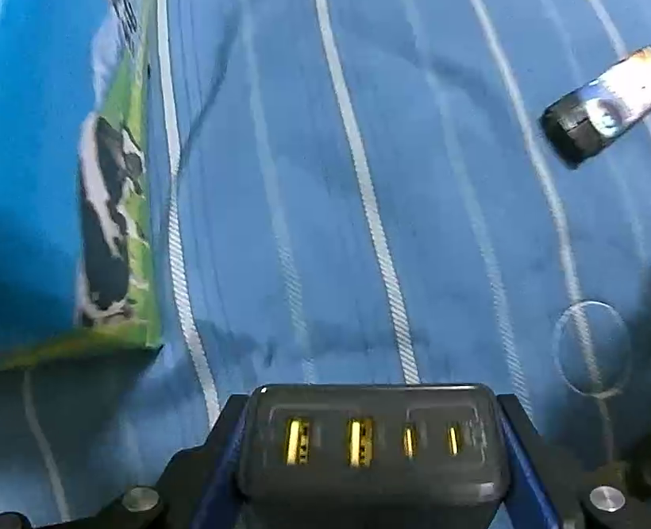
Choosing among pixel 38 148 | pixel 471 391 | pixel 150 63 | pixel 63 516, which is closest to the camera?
pixel 38 148

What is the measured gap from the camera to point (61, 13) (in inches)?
3.16

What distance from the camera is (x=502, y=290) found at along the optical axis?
0.160 metres

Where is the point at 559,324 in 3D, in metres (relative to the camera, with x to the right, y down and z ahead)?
(0.083, 0.021, 0.158)

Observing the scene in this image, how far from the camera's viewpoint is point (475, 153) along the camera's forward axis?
16.9 cm

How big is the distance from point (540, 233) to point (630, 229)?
0.043 m

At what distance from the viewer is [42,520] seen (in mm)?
141

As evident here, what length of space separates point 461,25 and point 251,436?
17.5cm

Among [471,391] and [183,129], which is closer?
[471,391]

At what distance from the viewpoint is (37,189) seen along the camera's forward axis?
0.237ft

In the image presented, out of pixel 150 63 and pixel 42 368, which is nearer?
pixel 42 368

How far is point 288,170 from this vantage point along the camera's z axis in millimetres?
166

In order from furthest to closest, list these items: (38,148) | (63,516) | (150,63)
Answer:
(150,63) > (63,516) > (38,148)

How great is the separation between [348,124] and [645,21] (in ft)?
0.564

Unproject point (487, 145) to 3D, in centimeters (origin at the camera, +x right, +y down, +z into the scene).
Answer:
(5.9, -4.4, 17.0)

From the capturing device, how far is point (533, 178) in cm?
16.8

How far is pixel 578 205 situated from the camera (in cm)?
16.6

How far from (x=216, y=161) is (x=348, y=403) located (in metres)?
0.102

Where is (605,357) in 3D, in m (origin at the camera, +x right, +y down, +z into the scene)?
(0.103, 0.035, 0.156)

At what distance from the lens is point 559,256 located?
0.534 feet

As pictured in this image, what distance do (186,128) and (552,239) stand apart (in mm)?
140

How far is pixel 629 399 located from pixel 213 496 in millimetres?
154

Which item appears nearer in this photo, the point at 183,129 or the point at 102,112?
the point at 102,112
